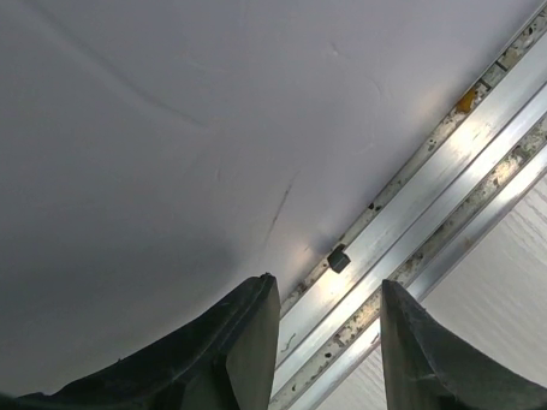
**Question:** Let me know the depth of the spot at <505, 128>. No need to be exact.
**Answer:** approximately 24 cm

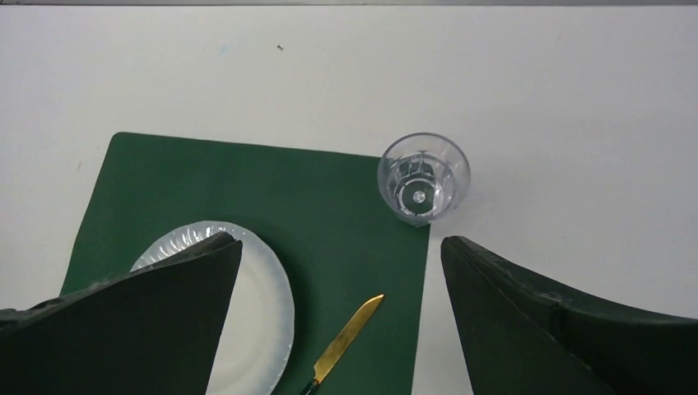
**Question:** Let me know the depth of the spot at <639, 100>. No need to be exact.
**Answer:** approximately 40 cm

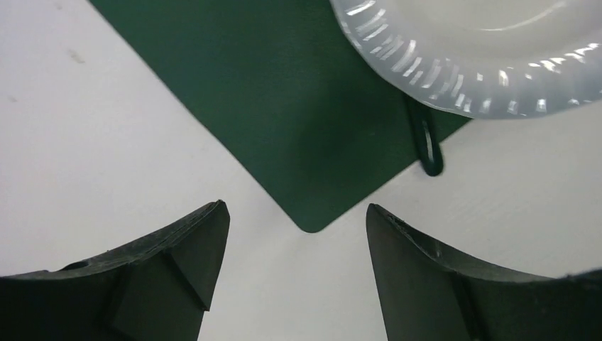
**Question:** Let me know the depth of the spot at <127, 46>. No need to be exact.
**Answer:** approximately 23 cm

